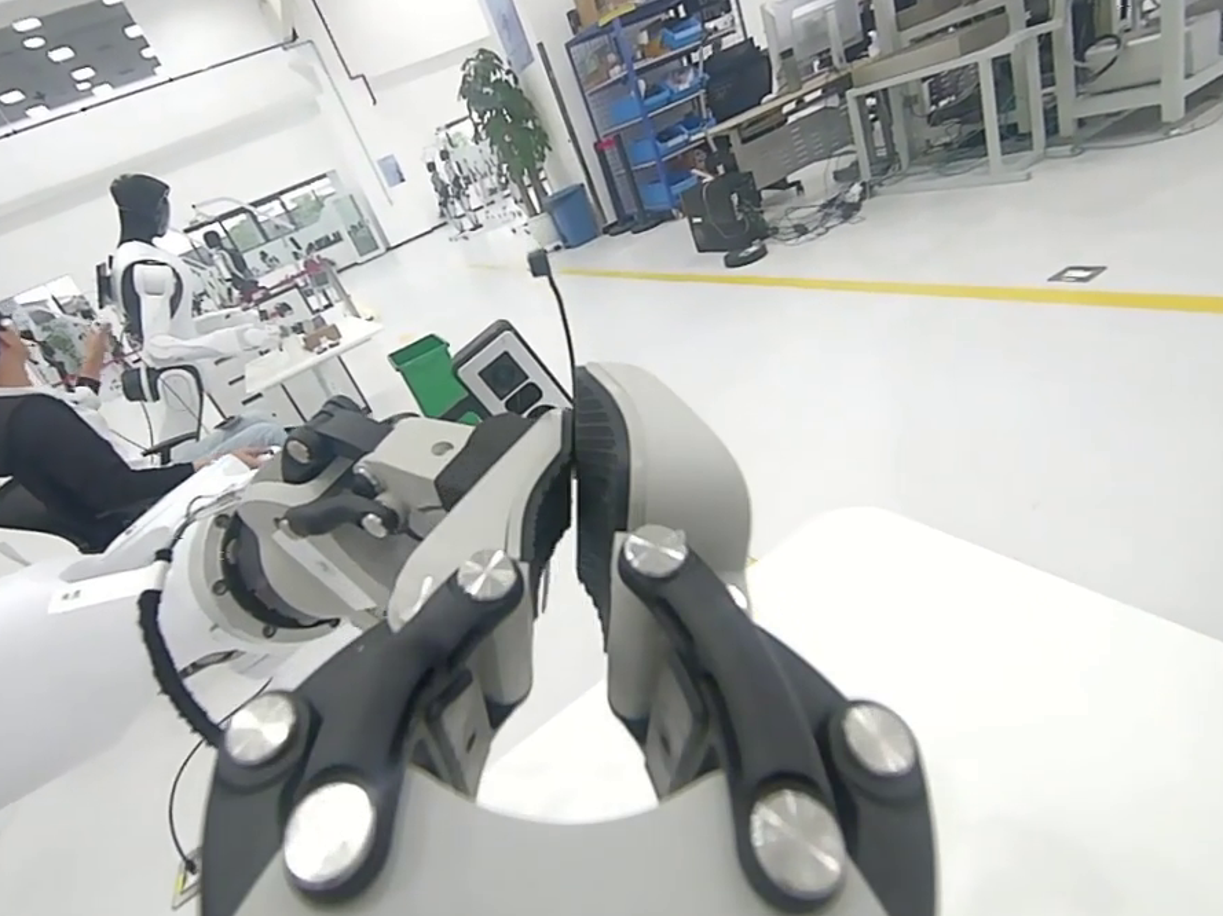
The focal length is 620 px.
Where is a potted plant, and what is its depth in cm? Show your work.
Location: (500, 110)
Endpoints: (468, 60), (545, 190)
Size in the image = sqrt((545 - 468)**2 + (190 - 60)**2) = 151 px
Physical size ~ 127.1 cm
Distance from the camera = focal length * physical size / size in the image = 620 * 127.1 / 151 = 521.9 cm
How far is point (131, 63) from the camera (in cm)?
587.4
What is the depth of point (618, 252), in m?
4.91
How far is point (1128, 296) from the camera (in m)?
1.84
